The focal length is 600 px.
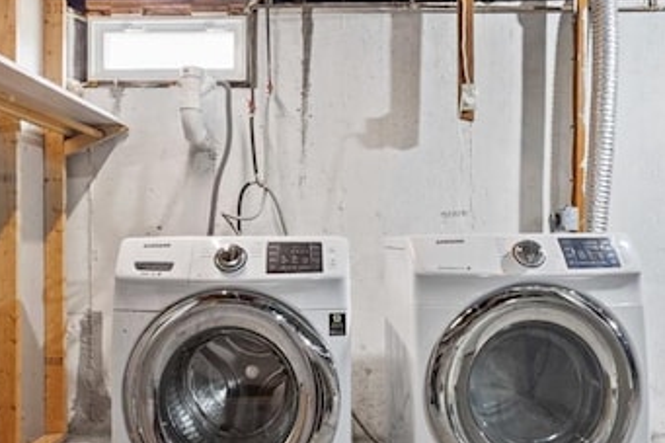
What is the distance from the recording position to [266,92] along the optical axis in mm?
3080

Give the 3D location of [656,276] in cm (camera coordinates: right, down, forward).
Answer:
(163, 28, 310)

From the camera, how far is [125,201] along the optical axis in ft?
9.94

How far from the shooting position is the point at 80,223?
3022 mm

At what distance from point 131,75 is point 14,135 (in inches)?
29.1

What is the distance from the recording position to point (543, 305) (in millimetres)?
1825

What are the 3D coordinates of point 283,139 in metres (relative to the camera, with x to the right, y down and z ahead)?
(-0.26, -0.42, 3.07)

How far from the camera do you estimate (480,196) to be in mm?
3108

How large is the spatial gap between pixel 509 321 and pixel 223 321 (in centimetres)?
86

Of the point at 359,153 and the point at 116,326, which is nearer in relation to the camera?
the point at 116,326

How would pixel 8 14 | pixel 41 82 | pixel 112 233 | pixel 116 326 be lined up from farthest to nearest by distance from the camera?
pixel 112 233, pixel 8 14, pixel 41 82, pixel 116 326

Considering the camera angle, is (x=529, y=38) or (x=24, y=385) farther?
(x=529, y=38)

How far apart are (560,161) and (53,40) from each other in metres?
2.60

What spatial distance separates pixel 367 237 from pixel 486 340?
130 centimetres

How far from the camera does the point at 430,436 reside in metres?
1.80

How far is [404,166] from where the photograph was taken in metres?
3.09

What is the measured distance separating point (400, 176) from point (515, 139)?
0.62 metres

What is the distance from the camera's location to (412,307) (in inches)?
73.5

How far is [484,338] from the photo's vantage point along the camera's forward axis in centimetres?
181

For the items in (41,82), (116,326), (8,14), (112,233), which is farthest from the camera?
(112,233)

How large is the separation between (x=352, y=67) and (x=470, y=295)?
1653mm

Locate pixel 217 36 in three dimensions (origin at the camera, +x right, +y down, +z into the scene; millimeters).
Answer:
(-602, -958, 3108)

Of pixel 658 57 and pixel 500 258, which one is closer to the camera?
pixel 500 258
